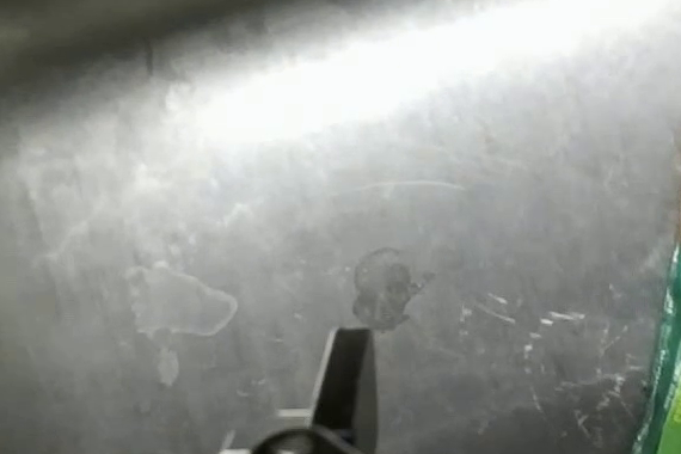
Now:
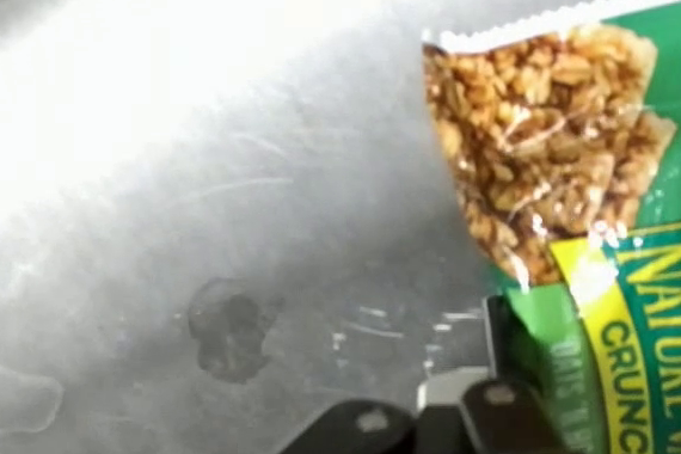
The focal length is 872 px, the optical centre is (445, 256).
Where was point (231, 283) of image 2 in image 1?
[397, 254]
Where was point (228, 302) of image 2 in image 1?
[390, 267]
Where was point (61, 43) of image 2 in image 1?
[330, 55]
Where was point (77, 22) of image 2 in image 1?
[347, 43]
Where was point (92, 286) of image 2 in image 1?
[290, 232]
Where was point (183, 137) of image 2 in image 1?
[396, 141]
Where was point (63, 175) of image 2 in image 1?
[298, 146]
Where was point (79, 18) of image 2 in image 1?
[349, 41]
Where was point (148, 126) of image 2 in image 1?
[374, 126]
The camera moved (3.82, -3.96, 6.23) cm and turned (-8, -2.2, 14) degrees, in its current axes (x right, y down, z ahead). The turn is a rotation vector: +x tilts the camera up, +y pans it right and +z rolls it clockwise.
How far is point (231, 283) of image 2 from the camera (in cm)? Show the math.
Match in image 1: (397, 254)
Lens distortion: small
Corrected for the turn = (397, 254) rotated by (8, 2.2, -14) degrees = (416, 140)
Shift in x = 416 - 231 = 185 px
Pixels from centre = 416 - 445 = -29 px
Depth = (focal length * move right - pixels from centre * move ahead) / shift = (872 * 3.82 - (-29) * 6.23) / 185 = (3331.04 - (-180.67)) / 185 = 3511.71 / 185 = 19.0 cm
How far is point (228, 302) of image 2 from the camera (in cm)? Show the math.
Match in image 1: (390, 267)
Lens distortion: small
Corrected for the turn = (390, 267) rotated by (8, 2.2, -14) degrees = (412, 155)
Shift in x = 412 - 228 = 184 px
Pixels from centre = 412 - 445 = -33 px
Depth = (focal length * move right - pixels from centre * move ahead) / shift = (872 * 3.82 - (-33) * 6.23) / 184 = (3331.04 - (-205.59)) / 184 = 3536.63 / 184 = 19.2 cm
